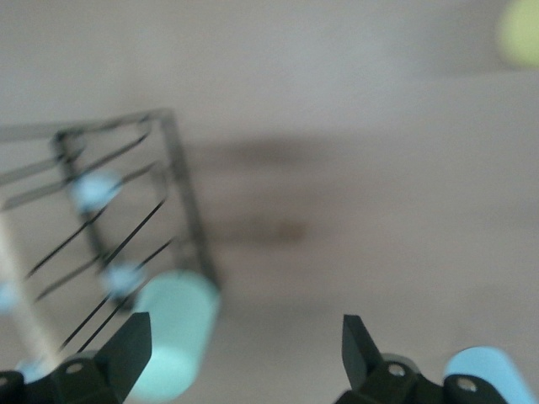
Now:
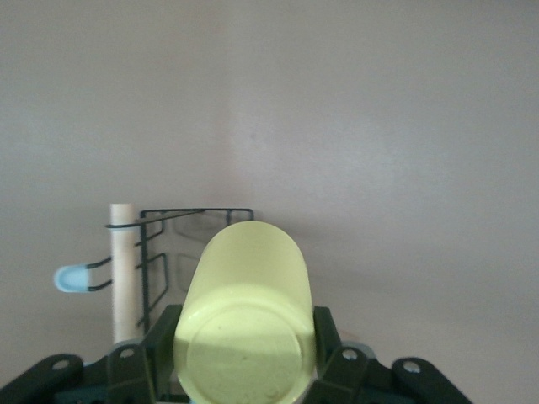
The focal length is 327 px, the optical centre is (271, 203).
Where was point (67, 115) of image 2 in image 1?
out of view
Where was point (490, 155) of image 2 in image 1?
out of view
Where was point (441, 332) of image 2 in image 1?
[391, 203]
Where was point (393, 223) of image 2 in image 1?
[325, 95]
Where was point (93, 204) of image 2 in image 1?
[8, 135]
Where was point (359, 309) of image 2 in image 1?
[303, 194]
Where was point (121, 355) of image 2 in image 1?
on the gripper
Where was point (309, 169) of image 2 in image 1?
[221, 49]
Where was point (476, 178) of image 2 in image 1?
[414, 21]
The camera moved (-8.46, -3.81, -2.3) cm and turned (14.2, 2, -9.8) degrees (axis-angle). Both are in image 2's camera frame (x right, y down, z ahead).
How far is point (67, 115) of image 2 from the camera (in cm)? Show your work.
In image 1: out of view, so can't triangulate
Depth: about 38.9 cm
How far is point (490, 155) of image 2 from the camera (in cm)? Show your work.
In image 1: out of view, so can't triangulate
Depth: about 35.7 cm
